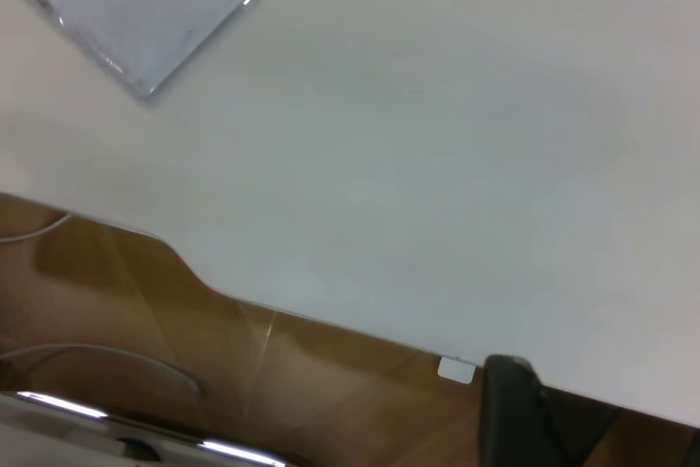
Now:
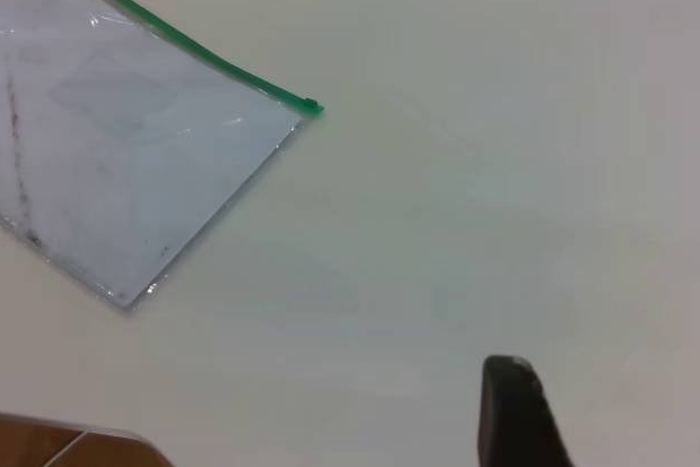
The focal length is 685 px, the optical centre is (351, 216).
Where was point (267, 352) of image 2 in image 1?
[294, 165]
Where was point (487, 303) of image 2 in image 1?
[543, 140]
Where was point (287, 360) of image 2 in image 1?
[315, 177]
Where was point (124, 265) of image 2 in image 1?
[144, 46]
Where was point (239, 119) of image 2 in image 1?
out of view
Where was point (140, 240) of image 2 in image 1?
[162, 18]
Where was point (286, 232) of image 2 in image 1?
[327, 29]
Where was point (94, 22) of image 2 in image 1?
out of view
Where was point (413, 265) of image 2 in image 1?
[467, 86]
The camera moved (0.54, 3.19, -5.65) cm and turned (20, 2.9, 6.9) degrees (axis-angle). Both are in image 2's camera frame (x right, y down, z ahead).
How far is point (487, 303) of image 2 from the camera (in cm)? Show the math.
In image 1: (543, 140)
Lens distortion: small
Without the rotation = (543, 140) rotated by (-20, -2.9, -6.9) degrees = (513, 361)
Shift in y = 361 − 303 = 58 px
Pixels from centre = 361 − 216 = 145 px
Depth = (focal length × move down − pixels from centre × move ahead) ÷ shift = (685 × 3.19 − 145 × (-5.65)) ÷ 58 = (2185.15 − (-819.25)) ÷ 58 = 3004.4 ÷ 58 = 51.8 cm
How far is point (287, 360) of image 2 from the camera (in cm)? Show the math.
In image 1: (315, 177)
Lens distortion: small
Without the rotation = (315, 177) rotated by (-20, -2.9, -6.9) degrees = (288, 429)
Shift in y = 429 − 360 = 69 px
Pixels from centre = 429 − 216 = 213 px
Depth = (focal length × move down − pixels from centre × move ahead) ÷ shift = (685 × 3.19 − 213 × (-5.65)) ÷ 69 = (2185.15 − (-1203.45)) ÷ 69 = 3388.6 ÷ 69 = 49.1 cm
